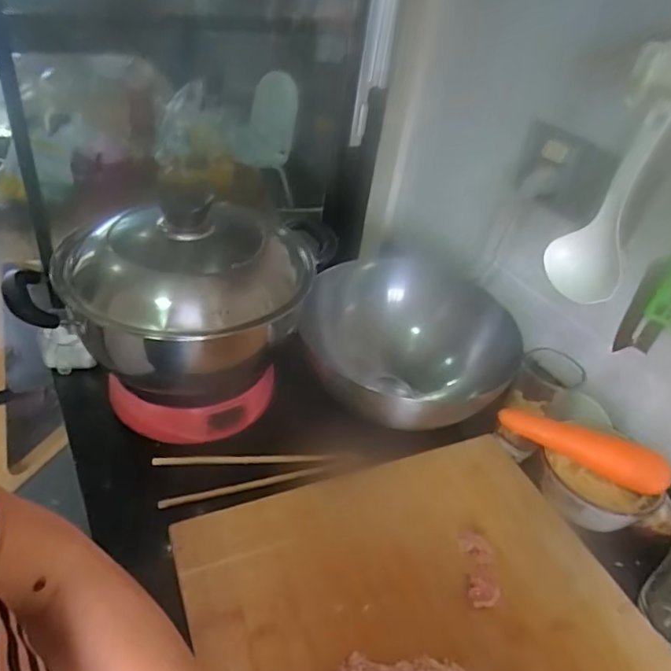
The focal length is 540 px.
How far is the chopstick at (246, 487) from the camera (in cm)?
60.5
